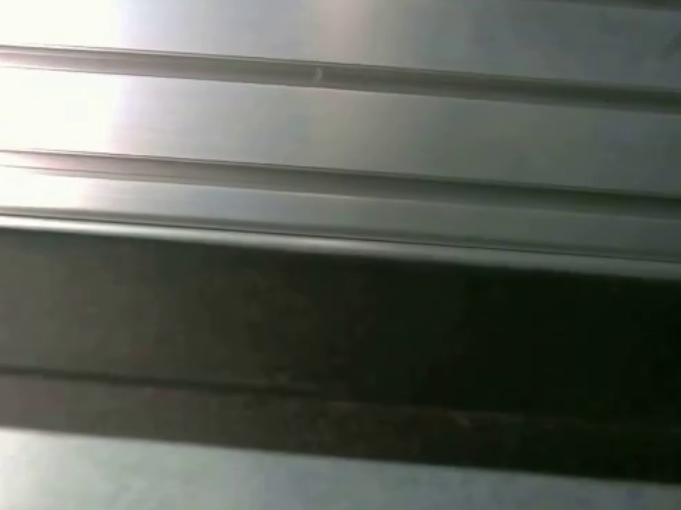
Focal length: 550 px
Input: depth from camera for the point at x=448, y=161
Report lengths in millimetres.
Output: about 220 mm
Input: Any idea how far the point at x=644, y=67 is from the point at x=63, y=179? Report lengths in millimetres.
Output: about 236 mm
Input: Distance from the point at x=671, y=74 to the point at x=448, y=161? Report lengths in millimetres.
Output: about 94 mm
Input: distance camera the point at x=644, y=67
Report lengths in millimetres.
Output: about 221 mm
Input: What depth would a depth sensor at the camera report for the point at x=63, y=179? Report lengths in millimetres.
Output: about 216 mm
